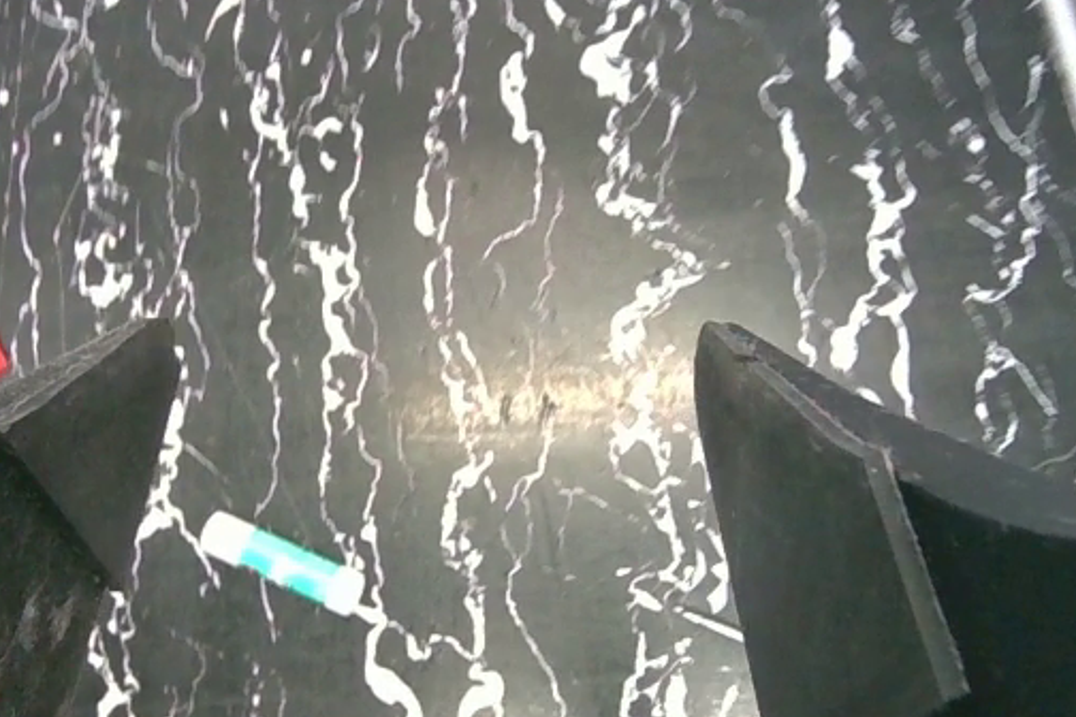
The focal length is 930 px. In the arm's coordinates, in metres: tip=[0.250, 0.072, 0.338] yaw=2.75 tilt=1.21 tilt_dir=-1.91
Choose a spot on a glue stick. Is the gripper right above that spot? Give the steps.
Glue stick: at (233, 543)
Going straight down, the gripper lands at: (555, 483)
Error right in the picture ~ -0.161 m
Error up in the picture ~ -0.026 m
Picture right, in the arm's axes = (cos(yaw), sin(yaw)) = (cos(2.75), sin(2.75)) = (-0.924, 0.382)
Picture up, in the arm's axes = (-sin(yaw), cos(yaw)) = (-0.382, -0.924)
Move = error right * picture right + error up * picture up = -0.161 * (-0.924, 0.382) + (-0.026) * (-0.382, -0.924) = (0.159, -0.037) m
Goal = tip + move = (0.250, 0.072) + (0.159, -0.037) = (0.409, 0.035) m
Length of the move = sqrt(0.159**2 + (-0.037)**2) = 0.163 m
Lined up (within 0.02 m)? 0.163 >= 0.02, so no
